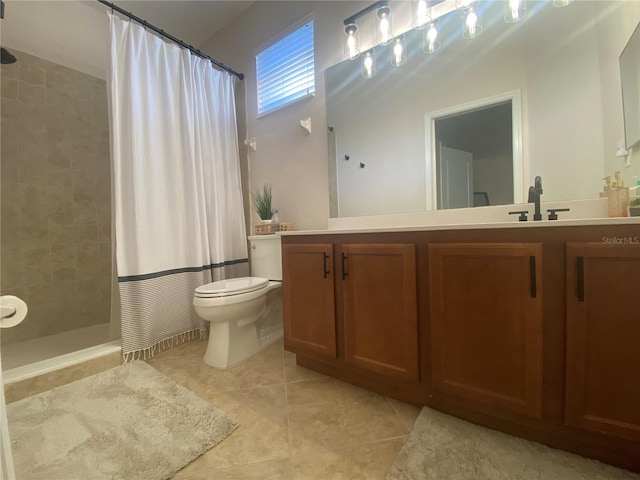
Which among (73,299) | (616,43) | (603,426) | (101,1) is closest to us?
(603,426)

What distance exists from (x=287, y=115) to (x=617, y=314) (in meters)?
2.22

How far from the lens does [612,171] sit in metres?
1.11

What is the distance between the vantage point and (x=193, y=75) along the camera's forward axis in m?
2.02

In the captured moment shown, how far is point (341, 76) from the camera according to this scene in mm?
1865

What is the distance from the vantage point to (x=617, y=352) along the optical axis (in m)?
0.77

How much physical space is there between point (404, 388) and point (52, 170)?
10.1 ft

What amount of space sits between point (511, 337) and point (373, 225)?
0.99 m

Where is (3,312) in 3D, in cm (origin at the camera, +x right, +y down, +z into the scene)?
(-51, 12, 42)

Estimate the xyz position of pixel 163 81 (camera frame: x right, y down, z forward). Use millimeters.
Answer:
(-1132, -1146, 1853)

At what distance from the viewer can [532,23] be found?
1.28 meters

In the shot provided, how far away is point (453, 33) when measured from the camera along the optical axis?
57.7 inches

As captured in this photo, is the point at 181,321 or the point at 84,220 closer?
the point at 181,321

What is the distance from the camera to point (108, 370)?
151 centimetres

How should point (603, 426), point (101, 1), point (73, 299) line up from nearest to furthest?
point (603, 426)
point (101, 1)
point (73, 299)

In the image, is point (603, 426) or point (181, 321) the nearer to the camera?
point (603, 426)

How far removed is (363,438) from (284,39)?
274 cm

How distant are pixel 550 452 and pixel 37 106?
12.5 ft

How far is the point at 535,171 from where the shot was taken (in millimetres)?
1261

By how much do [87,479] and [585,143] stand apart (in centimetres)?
236

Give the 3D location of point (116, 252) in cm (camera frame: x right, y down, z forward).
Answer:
(-127, 8, 160)

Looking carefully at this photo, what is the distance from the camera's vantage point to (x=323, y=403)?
1210 mm
